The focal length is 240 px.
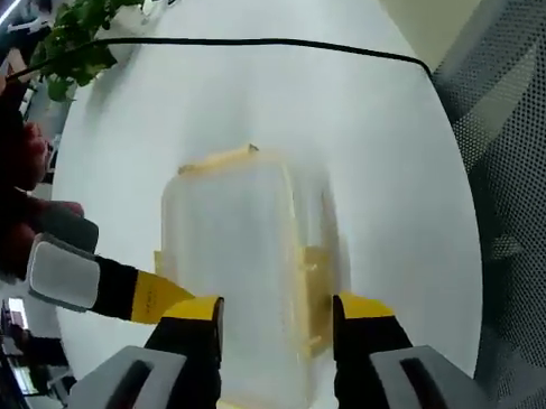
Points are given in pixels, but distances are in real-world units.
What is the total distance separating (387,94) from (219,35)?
10.78 inches

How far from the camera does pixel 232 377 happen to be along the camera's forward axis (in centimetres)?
20.9

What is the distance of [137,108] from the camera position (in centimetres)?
36.8

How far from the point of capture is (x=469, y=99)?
131 mm

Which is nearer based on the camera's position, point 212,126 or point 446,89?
point 446,89

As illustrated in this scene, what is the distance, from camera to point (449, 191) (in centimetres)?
14.3

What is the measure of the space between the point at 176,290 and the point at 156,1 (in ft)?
2.846

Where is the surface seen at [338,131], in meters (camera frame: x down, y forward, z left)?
(-0.062, 0.191, -0.055)

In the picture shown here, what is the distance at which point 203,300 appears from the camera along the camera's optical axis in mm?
104

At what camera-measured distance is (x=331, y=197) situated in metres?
0.187

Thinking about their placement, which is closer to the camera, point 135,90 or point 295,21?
point 295,21

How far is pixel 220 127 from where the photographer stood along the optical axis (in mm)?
253

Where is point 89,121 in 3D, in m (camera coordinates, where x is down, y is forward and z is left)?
(-0.242, 0.548, 0.586)

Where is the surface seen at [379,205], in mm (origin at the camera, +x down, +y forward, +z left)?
(2, 169, -81)

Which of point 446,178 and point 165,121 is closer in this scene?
point 446,178

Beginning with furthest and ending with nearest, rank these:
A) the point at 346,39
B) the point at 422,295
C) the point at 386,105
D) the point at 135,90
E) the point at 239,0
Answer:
1. the point at 135,90
2. the point at 239,0
3. the point at 346,39
4. the point at 386,105
5. the point at 422,295

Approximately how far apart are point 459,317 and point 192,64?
44.4 cm

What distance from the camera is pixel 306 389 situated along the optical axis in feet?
0.564

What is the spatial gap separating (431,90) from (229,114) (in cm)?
20.9

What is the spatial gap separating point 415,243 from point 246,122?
0.196 meters

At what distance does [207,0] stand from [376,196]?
1.622 ft

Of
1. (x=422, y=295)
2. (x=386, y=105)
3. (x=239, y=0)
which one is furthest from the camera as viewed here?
(x=239, y=0)

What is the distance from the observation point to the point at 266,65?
0.237 meters
